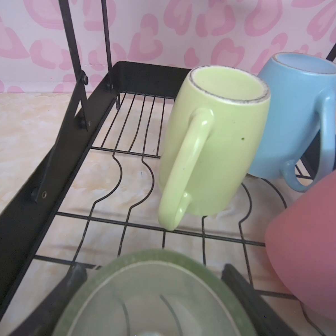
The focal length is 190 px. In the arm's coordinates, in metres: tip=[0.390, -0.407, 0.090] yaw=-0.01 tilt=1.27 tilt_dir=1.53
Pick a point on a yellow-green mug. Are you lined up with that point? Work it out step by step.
Yellow-green mug: at (210, 145)
Going straight down, the gripper lands at: (142, 310)
Gap right in the image ≈ 0.036 m
Gap up in the image ≈ 0.068 m
Image right, in the arm's axes = (cos(yaw), sin(yaw)) = (cos(-0.01), sin(-0.01)) = (1.000, -0.010)
Image up, in the arm's axes = (-sin(yaw), cos(yaw)) = (0.010, 1.000)
Move = gap right × image right + gap up × image up = 0.036 × (1.000, -0.010) + 0.068 × (0.010, 1.000) = (0.037, 0.068) m
Goal = tip + move = (0.390, -0.407) + (0.037, 0.068) = (0.427, -0.339) m
Length of the move = √(0.037² + 0.068²) = 0.077 m
Lined up (within 0.02 m)? 0.077 ≥ 0.02, so no
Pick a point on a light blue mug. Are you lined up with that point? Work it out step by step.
Light blue mug: at (297, 116)
Going straight down, the gripper lands at: (142, 310)
Gap right in the image ≈ 0.127 m
Gap up in the image ≈ 0.116 m
Image right, in the arm's axes = (cos(yaw), sin(yaw)) = (cos(-0.01), sin(-0.01)) = (1.000, -0.010)
Image up, in the arm's axes = (-sin(yaw), cos(yaw)) = (0.010, 1.000)
Move = gap right × image right + gap up × image up = 0.127 × (1.000, -0.010) + 0.116 × (0.010, 1.000) = (0.128, 0.115) m
Goal = tip + move = (0.390, -0.407) + (0.128, 0.115) = (0.518, -0.292) m
Length of the move = √(0.128² + 0.115²) = 0.172 m
Lined up (within 0.02 m)? 0.172 ≥ 0.02, so no
